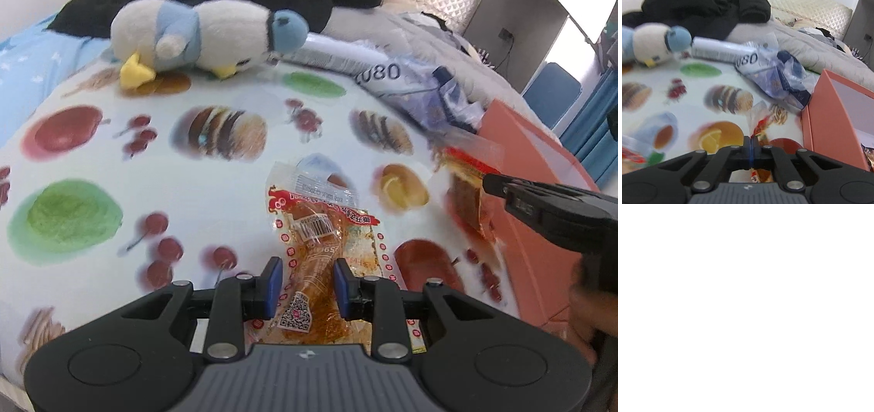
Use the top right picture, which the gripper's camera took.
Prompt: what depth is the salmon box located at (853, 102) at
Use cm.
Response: Approx. 31.9 centimeters

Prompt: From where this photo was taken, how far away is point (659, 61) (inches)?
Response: Approx. 13.6 inches

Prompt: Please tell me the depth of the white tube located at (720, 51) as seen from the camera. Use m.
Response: Approx. 0.427 meters

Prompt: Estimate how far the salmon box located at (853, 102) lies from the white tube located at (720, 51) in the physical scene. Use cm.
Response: Approx. 37.3 centimeters

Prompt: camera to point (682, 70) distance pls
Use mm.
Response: Approx. 373 millimeters

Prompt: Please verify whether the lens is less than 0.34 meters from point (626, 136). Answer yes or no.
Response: Yes

